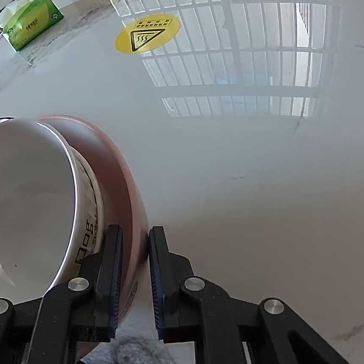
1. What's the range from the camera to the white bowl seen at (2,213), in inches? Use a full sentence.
Looking through the camera, the white bowl seen at (2,213) is about 5.6 inches away.
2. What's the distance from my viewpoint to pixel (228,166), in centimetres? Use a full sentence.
Seen from the camera, pixel (228,166) lies at a depth of 20.4 centimetres.
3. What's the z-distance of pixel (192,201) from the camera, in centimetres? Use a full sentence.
Pixel (192,201) sits 20.0 centimetres from the camera.
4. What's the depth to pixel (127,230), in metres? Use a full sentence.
The estimated depth of pixel (127,230) from the camera is 0.114 metres.
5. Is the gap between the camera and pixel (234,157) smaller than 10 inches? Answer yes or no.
Yes.
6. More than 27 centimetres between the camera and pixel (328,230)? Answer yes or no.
No.
